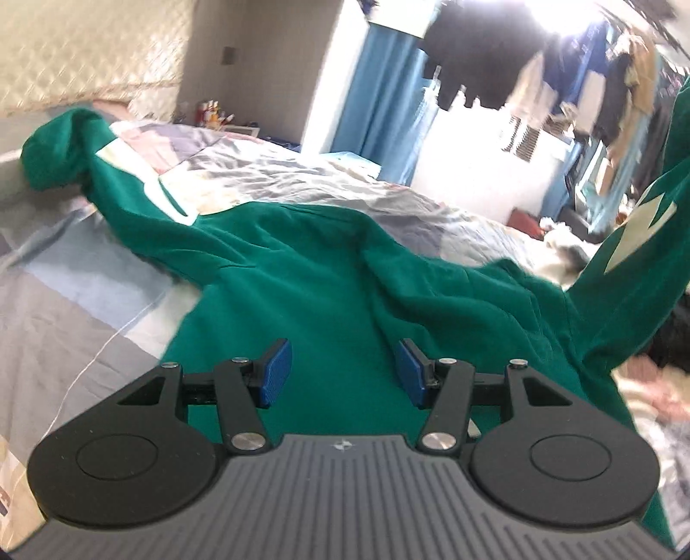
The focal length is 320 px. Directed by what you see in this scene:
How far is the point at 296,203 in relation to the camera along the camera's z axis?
61.3 centimetres

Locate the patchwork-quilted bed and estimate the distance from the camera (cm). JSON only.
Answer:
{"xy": [78, 302], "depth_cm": 25.1}

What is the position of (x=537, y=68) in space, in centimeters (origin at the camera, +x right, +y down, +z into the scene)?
(101.2, -108.1, 124.8)

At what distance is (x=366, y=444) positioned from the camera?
6.0 centimetres

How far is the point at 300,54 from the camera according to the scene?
121.7 cm

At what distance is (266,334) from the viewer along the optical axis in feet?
0.92

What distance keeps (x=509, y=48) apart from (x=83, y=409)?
161.8 cm

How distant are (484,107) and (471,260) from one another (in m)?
1.12

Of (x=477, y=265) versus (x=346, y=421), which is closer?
(x=346, y=421)

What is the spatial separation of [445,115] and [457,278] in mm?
1965

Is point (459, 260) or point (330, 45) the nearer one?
point (459, 260)

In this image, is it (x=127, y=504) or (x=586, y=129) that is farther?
(x=586, y=129)

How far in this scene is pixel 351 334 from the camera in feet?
1.07

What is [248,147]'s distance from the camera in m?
0.83

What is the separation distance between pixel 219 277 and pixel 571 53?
5.871 ft

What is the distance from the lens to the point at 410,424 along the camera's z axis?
250mm

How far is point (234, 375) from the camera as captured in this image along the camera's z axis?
0.09 metres

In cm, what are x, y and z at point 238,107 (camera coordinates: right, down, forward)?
(-51.9, -79.5, 136.6)
